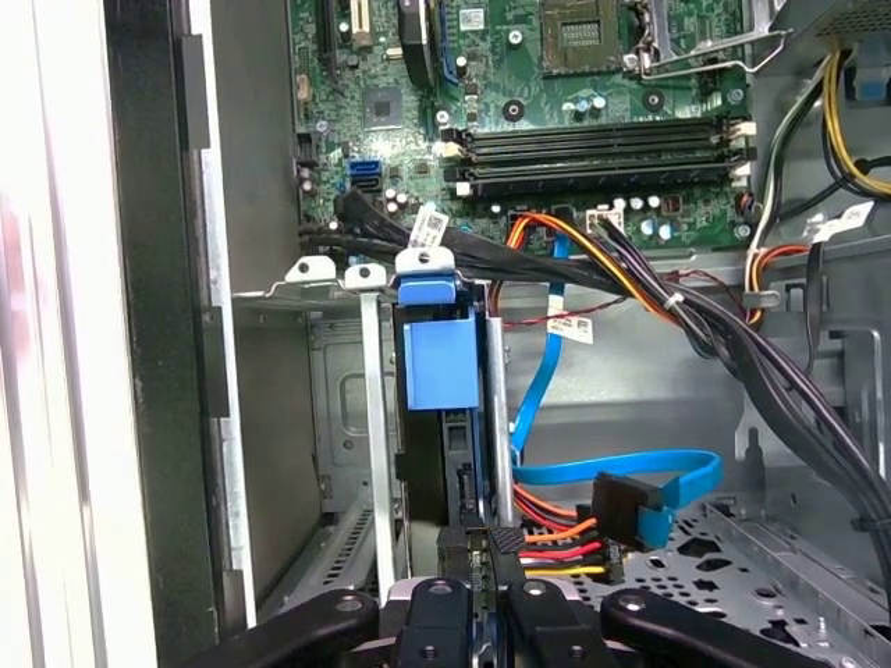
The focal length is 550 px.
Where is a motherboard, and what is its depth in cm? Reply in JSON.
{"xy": [481, 112], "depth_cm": 30.0}
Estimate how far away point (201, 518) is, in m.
0.152
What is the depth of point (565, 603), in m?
0.109
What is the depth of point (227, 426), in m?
0.158
